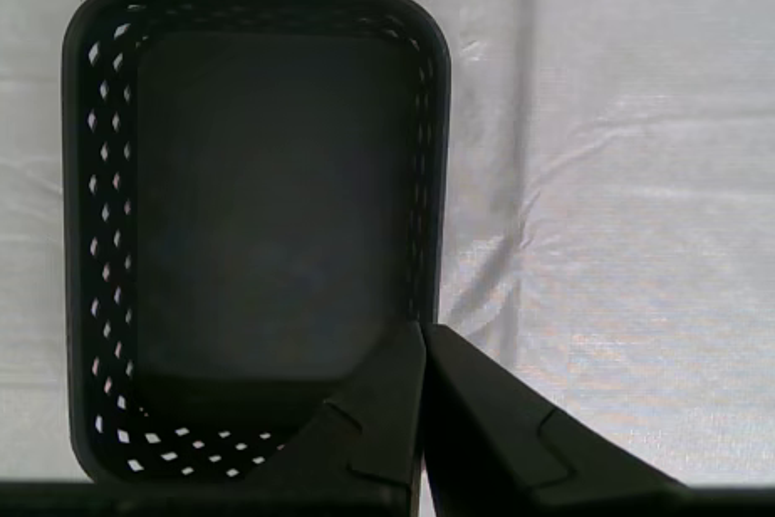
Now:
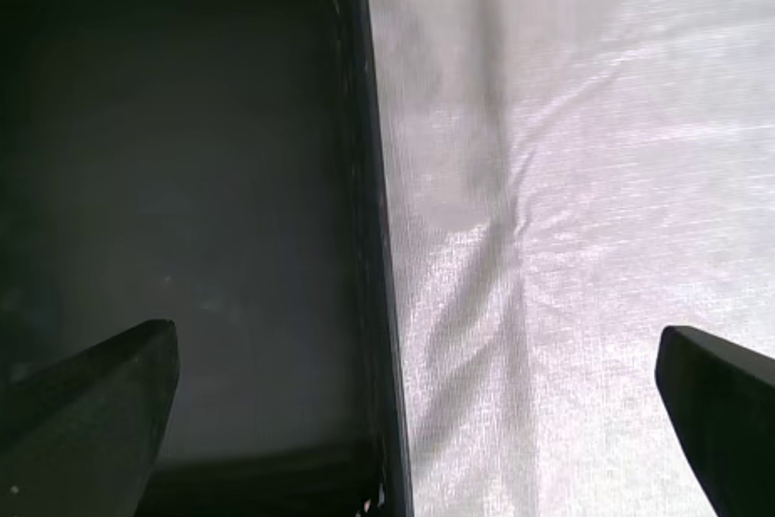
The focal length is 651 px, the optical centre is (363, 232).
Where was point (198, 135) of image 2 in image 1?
[308, 147]
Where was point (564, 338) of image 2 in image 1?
[544, 325]
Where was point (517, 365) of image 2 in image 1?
[508, 339]
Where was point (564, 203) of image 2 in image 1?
[557, 230]
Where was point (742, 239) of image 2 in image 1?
[679, 271]
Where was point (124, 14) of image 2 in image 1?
[268, 56]
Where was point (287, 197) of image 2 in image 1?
[364, 199]
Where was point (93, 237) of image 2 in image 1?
[222, 209]
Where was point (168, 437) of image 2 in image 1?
[254, 358]
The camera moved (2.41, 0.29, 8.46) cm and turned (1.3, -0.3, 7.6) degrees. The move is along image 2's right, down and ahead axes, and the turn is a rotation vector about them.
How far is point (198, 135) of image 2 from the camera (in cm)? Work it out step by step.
Same point in image 1: (308, 147)
Lens distortion: small
With the camera's turn undone = (308, 147) rotated by (-1.3, 0.3, -7.6) degrees = (302, 170)
Shift in x = 302 - 198 = 104 px
Pixels from centre = 302 - 363 = -61 px
Depth = (focal length * move right - pixels from centre * move ahead) / shift = (651 * 2.41 - (-61) * 8.46) / 104 = (1568.91 - (-516.06)) / 104 = 2084.97 / 104 = 20.0 cm
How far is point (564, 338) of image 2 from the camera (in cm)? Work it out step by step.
Same point in image 1: (544, 325)
Lens distortion: small
With the camera's turn undone = (544, 325) rotated by (-1.3, 0.3, -7.6) degrees = (560, 315)
Shift in y = 315 - 338 = -23 px
Pixels from centre = 315 - 232 = 83 px
Depth = (focal length * move down - pixels from centre * move ahead) / shift = (651 * 0.29 - 83 * 8.46) / (-23) = (188.79 - 702.18) / (-23) = -513.39 / (-23) = 22.3 cm
